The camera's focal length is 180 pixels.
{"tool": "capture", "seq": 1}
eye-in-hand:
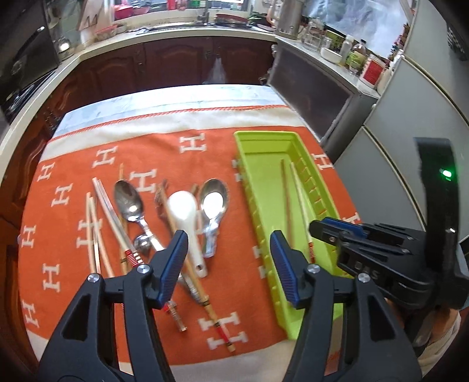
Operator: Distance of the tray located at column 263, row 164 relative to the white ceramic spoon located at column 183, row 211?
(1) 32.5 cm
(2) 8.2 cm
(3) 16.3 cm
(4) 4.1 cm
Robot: 3
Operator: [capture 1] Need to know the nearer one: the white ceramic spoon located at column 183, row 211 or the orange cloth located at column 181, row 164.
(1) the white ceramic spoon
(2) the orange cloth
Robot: 1
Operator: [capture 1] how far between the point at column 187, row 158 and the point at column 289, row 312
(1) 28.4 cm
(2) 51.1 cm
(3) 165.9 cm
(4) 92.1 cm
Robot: 1
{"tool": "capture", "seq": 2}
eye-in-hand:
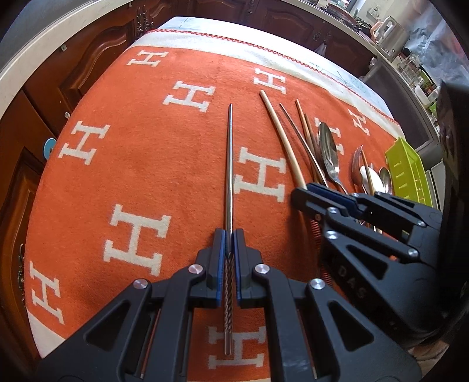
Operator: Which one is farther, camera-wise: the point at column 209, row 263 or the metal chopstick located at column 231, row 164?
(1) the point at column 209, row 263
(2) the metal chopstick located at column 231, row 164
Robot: 2
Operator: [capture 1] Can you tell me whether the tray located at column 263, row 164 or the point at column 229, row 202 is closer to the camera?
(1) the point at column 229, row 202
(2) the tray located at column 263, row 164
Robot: 1
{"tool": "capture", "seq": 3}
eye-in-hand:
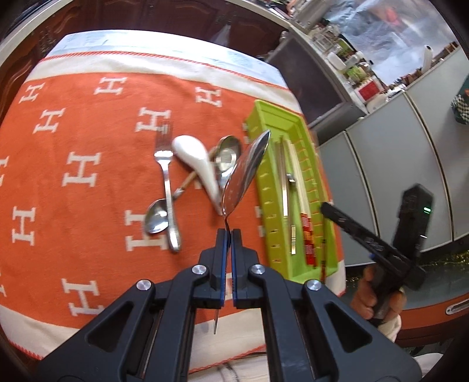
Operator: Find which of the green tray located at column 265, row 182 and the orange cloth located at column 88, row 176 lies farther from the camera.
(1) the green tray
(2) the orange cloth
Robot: 1
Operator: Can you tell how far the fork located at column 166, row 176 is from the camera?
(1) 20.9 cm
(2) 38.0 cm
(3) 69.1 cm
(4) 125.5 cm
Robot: 1
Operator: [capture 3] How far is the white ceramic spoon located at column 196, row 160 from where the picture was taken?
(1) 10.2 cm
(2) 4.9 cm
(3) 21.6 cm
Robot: 3
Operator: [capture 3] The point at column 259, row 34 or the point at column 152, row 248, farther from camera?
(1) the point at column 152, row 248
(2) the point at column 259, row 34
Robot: 2
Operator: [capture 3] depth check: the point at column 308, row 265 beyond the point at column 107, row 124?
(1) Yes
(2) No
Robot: 1
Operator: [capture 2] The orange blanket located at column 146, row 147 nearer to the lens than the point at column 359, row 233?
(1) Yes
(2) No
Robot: 2
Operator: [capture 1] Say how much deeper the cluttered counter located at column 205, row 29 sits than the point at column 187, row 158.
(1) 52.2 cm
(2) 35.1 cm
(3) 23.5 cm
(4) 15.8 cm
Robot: 2
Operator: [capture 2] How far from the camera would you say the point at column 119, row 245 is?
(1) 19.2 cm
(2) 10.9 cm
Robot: 2
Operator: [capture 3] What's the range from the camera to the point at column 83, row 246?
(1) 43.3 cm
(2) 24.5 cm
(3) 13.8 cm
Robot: 3
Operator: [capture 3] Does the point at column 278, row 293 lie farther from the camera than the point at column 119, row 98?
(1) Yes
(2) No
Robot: 2
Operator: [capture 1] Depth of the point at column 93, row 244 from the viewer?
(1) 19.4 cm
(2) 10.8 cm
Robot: 1
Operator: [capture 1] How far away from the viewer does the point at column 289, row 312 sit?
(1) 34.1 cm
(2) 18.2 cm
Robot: 2
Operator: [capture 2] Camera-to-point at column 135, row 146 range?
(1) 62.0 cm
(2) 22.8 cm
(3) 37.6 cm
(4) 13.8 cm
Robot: 4
